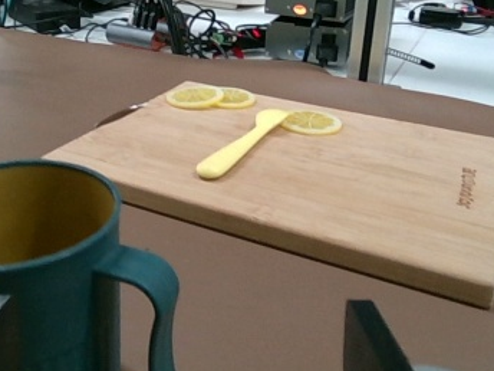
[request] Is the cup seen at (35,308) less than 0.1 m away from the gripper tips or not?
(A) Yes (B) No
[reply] A
